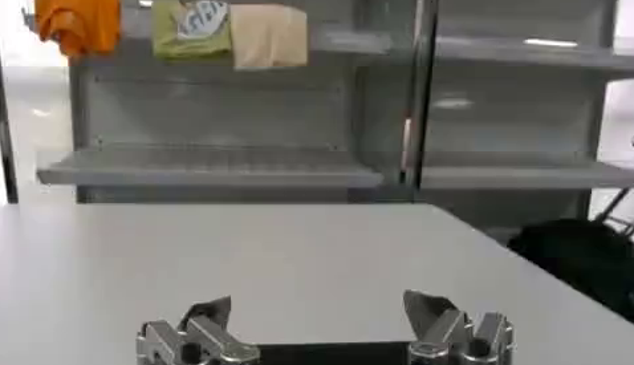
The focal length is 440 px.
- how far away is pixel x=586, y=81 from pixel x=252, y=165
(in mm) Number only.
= 1339
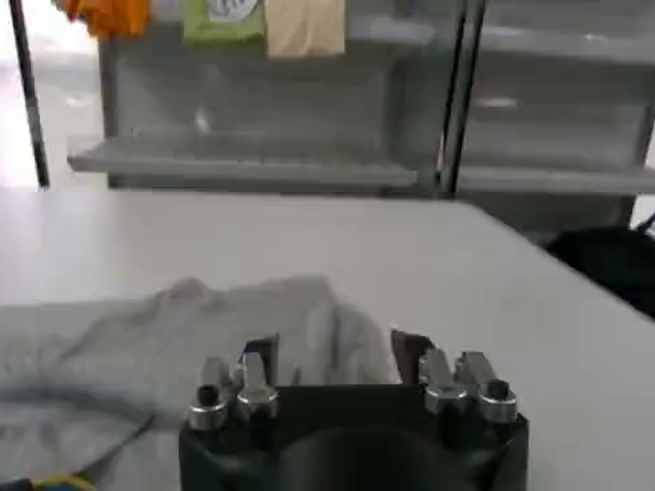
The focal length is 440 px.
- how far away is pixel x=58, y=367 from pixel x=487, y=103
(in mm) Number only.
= 1571
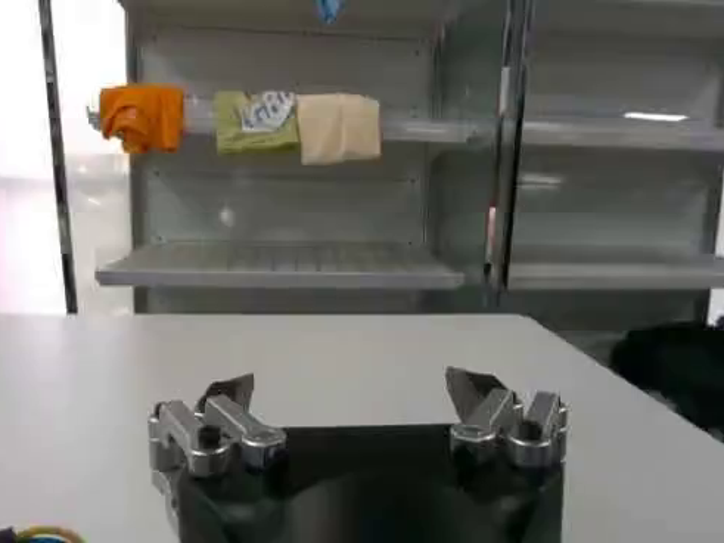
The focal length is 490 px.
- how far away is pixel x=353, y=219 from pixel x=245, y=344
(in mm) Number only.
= 1046
